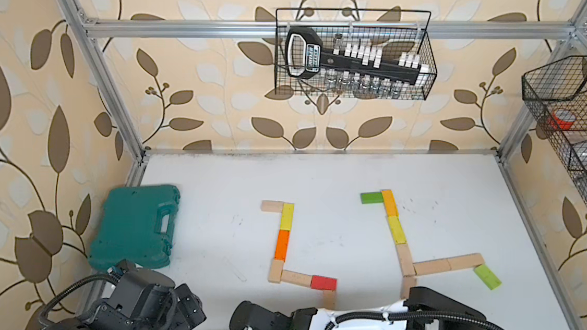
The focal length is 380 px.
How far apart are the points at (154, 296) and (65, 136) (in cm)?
63.3
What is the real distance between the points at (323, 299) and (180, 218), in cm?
46.0
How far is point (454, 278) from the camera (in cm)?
95.9
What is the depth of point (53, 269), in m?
0.857
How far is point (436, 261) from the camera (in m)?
0.980
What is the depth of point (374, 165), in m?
1.218
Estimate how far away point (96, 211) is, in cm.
102.9
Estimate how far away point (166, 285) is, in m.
0.478
